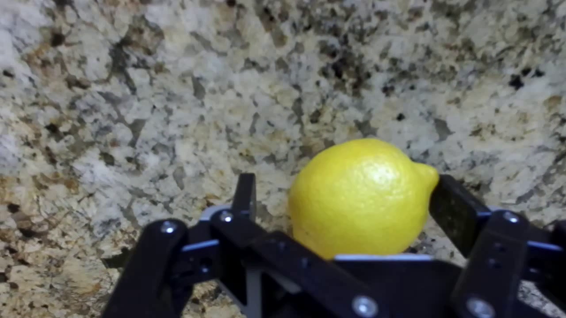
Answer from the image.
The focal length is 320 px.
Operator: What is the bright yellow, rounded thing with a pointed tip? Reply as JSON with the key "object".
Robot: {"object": "lemon"}
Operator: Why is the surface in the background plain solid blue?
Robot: It's not; it's speckled beige and grey.
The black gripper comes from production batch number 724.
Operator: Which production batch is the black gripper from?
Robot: The black gripper is from production batch 724.
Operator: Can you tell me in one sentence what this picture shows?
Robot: A yellow lemon sits between the black fingers of a gripper, over a speckled stone surface.
Operator: Camera-to-point (446, 302) range?
Robot: 8.0 cm.
